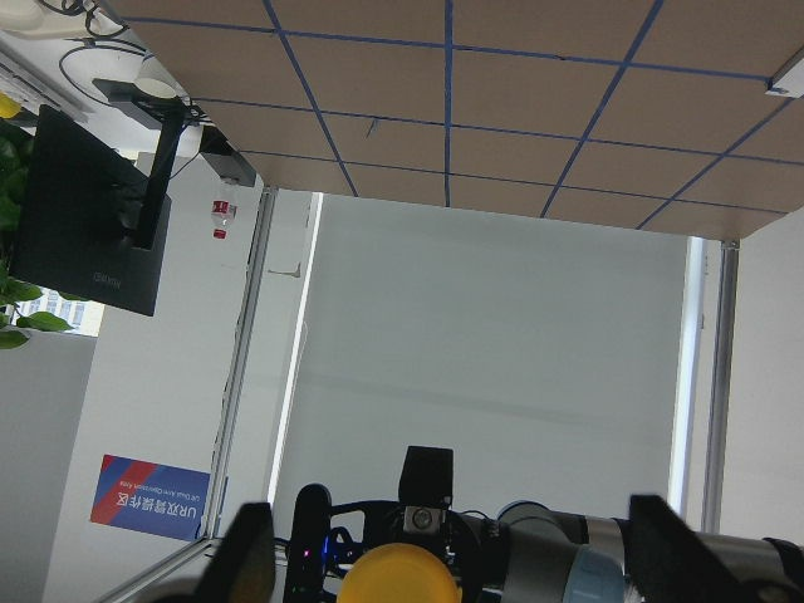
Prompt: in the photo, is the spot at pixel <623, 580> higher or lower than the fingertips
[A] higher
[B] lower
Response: [B] lower

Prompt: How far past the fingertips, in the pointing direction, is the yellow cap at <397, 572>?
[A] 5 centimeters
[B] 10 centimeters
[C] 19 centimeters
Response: [A] 5 centimeters

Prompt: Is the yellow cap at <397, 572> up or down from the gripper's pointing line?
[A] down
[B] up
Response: [A] down

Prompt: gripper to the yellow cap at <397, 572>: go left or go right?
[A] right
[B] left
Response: [B] left

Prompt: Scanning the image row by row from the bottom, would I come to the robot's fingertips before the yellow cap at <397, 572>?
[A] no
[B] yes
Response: [A] no

